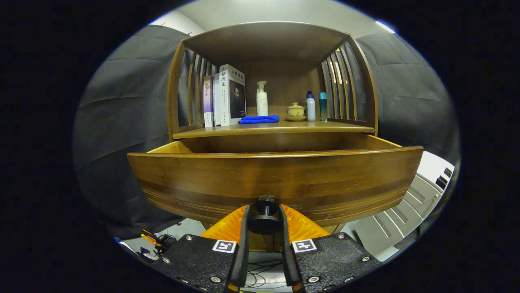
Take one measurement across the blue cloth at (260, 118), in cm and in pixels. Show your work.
Real size ≈ 14.4 cm
Edge pixels: (240, 120), (279, 118)
Size in pixels = √((279 − 240)² + (120 − 118)²) = 39 px
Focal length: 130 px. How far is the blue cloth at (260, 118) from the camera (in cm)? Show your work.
Depth = focal length × real size / size in pixels = 130 × 14.4 / 39 = 48.0 cm
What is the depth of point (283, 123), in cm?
39.1
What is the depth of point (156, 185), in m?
0.161
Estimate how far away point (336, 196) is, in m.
0.134
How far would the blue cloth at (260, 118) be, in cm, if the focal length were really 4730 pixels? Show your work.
Depth = focal length × real size / size in pixels = 4730 × 14.4 / 39 = 1746.5 cm
